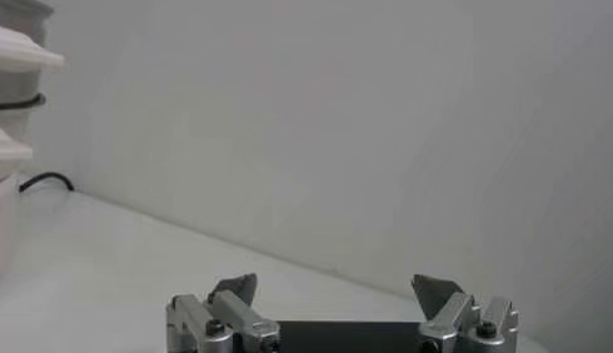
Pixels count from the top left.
depth of point (325,202) relative to point (91,349), how much more
a) 25 cm b) 2 cm c) 12 cm d) 5 cm
Answer:
a
How far into the scene is point (189,204), counting from the camera?
a) 57 cm b) 107 cm
Answer:
a
How far is point (31,238) from where the picture was taken?
a) 10 cm b) 5 cm c) 42 cm d) 20 cm
Answer:
c
Depth to point (195,102), please.
a) 222 cm b) 54 cm c) 27 cm d) 110 cm
Answer:
b
Distance of point (527,287) from the lens?
a) 49 cm b) 84 cm
Answer:
a
